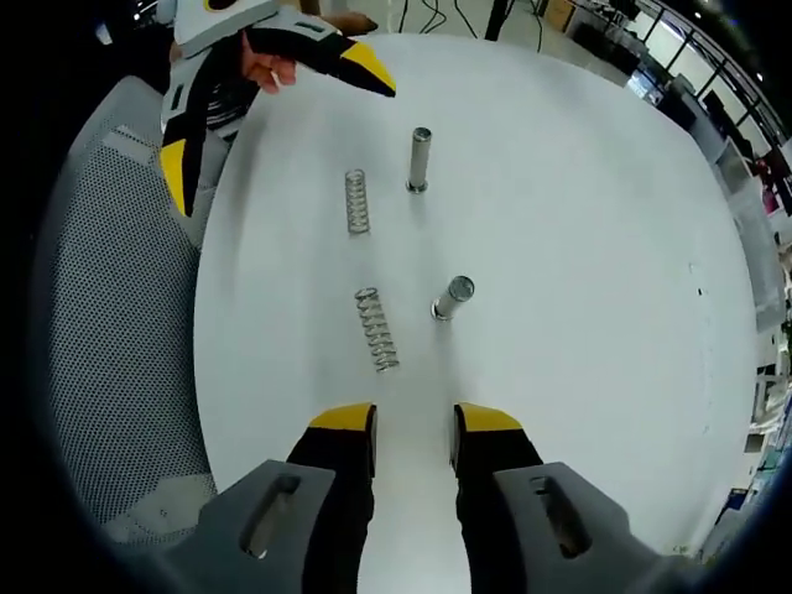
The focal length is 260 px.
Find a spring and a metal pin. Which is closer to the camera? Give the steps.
Spring: at (369, 308), depth ≈ 16.8 cm
Metal pin: at (422, 135), depth ≈ 13.5 cm
Compare the depths: 13.5 < 16.8
Answer: metal pin
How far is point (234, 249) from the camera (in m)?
0.18
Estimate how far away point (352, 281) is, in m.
0.17
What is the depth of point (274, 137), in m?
0.21
